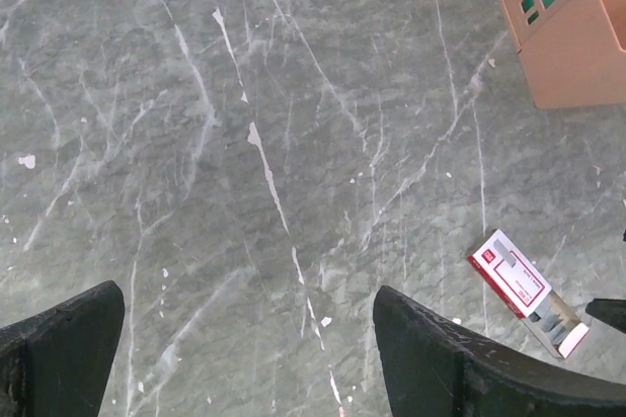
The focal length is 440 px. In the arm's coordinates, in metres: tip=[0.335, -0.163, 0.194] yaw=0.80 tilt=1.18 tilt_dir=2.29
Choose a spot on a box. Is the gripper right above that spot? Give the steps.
Box: at (502, 265)
Spot straight below the gripper: (209, 331)
Error right in the image ~ 0.241 m
Error up in the image ~ 0.058 m
Image right, in the arm's axes = (cos(yaw), sin(yaw)) = (cos(0.80), sin(0.80)) = (0.697, 0.717)
Image up, in the arm's axes = (-sin(yaw), cos(yaw)) = (-0.717, 0.697)
Move = error right * image right + error up * image up = 0.241 * (0.697, 0.717) + 0.058 * (-0.717, 0.697) = (0.126, 0.213) m
Goal = tip + move = (0.335, -0.163) + (0.126, 0.213) = (0.461, 0.050) m
Distance to move = sqrt(0.126**2 + 0.213**2) = 0.247 m
Lined up (within 0.02 m)? 0.247 >= 0.02, so no
